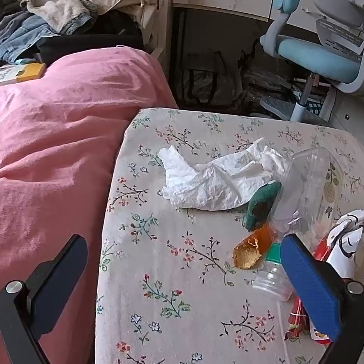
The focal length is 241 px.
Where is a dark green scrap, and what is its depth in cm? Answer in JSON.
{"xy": [259, 204], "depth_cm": 24.6}
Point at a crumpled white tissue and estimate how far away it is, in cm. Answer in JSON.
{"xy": [216, 181], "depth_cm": 27.5}
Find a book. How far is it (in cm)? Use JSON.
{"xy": [5, 77], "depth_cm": 46.5}
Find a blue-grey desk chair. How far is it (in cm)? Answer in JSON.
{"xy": [332, 45], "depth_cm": 57.4}
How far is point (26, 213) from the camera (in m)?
0.221
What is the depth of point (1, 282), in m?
0.162
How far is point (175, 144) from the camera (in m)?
0.370
